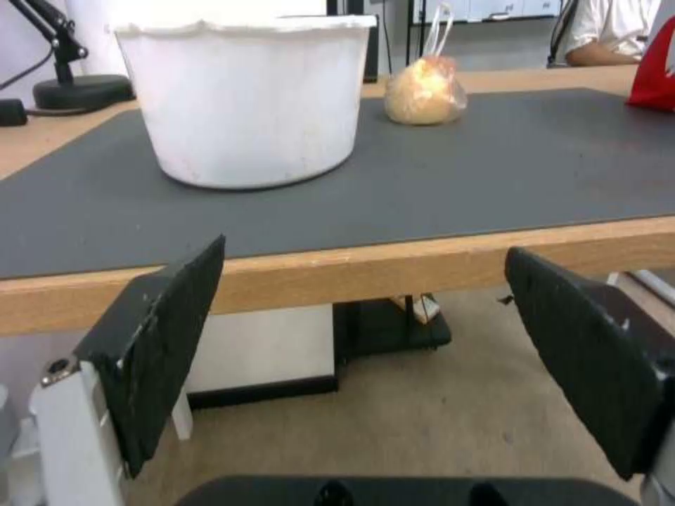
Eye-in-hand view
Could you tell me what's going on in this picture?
A gripper with two black fingers faces a wooden-edged table with a dark grey surface, on which sit a large white tub and a tied clear plastic bag with something pale and orange inside.
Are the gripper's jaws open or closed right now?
The gripper is open, with its two dark fingers spread wide apart.
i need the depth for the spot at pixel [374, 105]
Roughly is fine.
Depth: 534 mm.
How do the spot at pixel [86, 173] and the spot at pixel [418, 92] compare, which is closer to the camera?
The spot at pixel [86, 173], it seems.
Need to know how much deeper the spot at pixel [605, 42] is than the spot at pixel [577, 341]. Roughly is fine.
Depth difference is 1637 mm.
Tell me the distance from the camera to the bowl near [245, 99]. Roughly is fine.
I'd estimate 256 mm.
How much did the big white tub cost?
Can't tell from the photo.
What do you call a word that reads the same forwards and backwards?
It is called a palindrome.
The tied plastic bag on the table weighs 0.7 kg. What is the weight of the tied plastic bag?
0.7 kg
